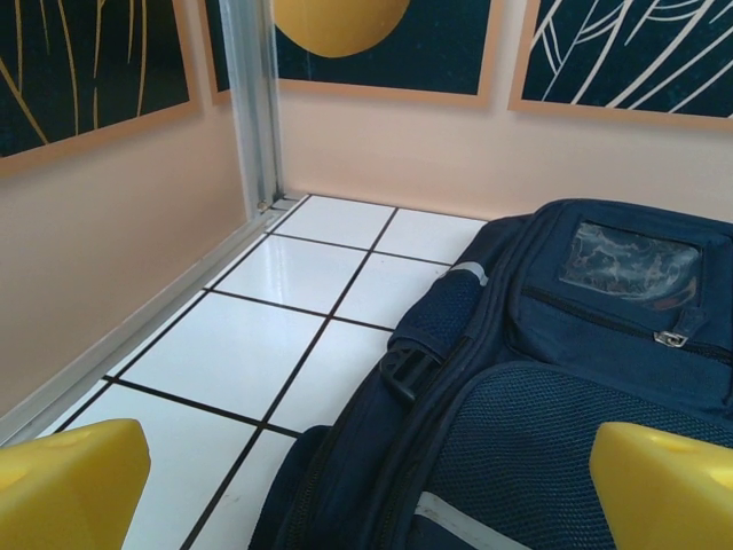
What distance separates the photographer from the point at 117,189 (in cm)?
34.3

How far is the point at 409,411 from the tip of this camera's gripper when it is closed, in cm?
13.4

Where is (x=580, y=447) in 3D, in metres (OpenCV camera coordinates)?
(0.088, 0.069, 0.183)

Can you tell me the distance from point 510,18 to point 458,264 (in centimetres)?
24.6

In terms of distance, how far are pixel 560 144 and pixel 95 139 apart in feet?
1.32

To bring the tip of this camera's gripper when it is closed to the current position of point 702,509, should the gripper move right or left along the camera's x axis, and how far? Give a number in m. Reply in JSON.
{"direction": "right", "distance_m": 0.048}

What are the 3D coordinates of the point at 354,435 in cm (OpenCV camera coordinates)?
(-0.4, 7.2, 20.5)

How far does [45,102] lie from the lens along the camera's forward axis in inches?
11.20

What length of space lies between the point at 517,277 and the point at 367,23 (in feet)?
1.01

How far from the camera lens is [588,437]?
18.7cm

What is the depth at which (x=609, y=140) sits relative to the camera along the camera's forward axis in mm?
422

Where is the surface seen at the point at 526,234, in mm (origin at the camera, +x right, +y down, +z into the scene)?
(117, -31, 326)

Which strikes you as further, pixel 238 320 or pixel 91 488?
pixel 238 320

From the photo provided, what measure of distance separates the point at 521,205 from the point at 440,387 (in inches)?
12.51

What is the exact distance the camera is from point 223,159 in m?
0.47

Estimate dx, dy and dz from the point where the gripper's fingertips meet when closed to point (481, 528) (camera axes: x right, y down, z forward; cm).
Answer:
(3.8, 5.0, 5.8)

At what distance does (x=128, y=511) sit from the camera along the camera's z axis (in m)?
0.09

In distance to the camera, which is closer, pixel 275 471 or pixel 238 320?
pixel 275 471

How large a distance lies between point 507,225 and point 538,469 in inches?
8.61

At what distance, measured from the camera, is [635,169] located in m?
0.43

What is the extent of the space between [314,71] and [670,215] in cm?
36.0

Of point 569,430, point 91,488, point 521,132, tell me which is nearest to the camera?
point 91,488

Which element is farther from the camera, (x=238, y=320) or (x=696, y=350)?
(x=238, y=320)

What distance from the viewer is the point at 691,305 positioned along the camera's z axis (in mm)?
262

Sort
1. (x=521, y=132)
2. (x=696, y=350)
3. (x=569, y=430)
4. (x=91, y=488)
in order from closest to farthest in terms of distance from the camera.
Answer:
(x=91, y=488) → (x=569, y=430) → (x=696, y=350) → (x=521, y=132)

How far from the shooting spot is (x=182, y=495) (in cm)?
20.9

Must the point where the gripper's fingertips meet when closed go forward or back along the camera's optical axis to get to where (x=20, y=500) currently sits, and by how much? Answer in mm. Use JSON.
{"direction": "back", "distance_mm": 31}
